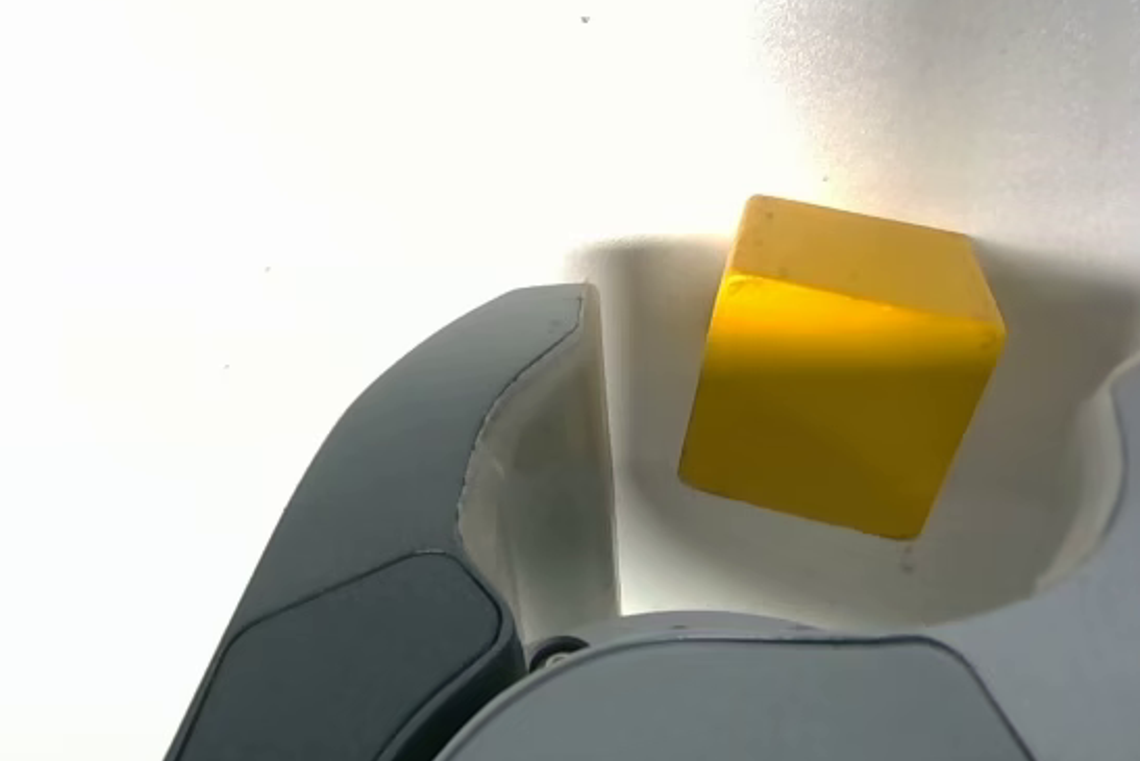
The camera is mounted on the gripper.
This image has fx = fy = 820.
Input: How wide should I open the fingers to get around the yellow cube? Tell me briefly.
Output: Approximately 1.6 in.
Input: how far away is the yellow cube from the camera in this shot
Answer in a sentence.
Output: Its depth is about 4.5 in.
